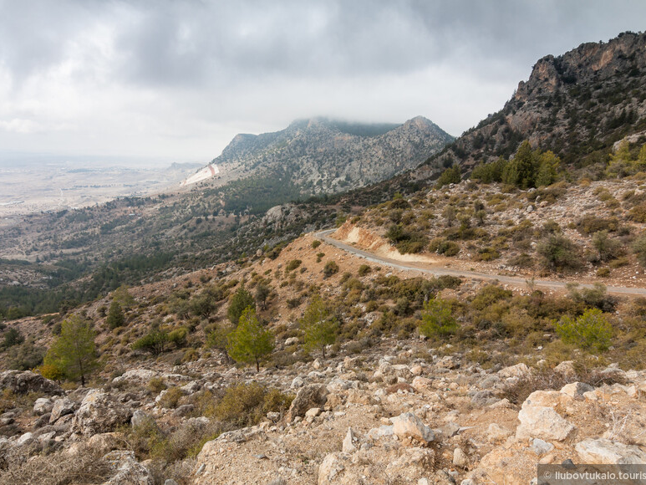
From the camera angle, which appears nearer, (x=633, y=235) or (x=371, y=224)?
(x=633, y=235)

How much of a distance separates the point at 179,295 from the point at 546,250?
49676mm

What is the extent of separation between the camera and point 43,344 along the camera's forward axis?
44329mm

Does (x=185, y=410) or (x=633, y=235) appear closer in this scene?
(x=185, y=410)

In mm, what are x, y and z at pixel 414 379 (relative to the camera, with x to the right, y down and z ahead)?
(3490, 5233, 10960)

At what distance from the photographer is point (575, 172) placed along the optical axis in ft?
170

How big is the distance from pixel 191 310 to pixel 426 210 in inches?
1402

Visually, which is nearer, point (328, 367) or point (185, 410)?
point (185, 410)

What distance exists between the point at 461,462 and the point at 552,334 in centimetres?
1576

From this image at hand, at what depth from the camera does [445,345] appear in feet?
56.3

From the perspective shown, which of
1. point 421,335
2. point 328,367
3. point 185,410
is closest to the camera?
point 185,410

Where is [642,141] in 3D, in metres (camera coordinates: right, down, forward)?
(63.99, -20.18, 59.16)

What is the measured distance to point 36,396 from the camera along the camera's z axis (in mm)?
12899

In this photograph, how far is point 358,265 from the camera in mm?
33810

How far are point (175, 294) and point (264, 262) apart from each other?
16.4 meters

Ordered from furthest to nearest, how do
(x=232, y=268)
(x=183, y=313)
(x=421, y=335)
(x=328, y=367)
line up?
1. (x=232, y=268)
2. (x=183, y=313)
3. (x=421, y=335)
4. (x=328, y=367)

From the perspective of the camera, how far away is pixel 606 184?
32.8 meters

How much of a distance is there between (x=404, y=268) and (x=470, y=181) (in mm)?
26948

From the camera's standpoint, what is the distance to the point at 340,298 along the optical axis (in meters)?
29.6

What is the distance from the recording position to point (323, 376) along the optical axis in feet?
44.1

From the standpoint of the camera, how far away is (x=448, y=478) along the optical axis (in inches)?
192

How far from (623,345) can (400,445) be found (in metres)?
13.3

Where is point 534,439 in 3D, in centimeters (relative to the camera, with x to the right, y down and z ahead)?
(362, 338, 499)
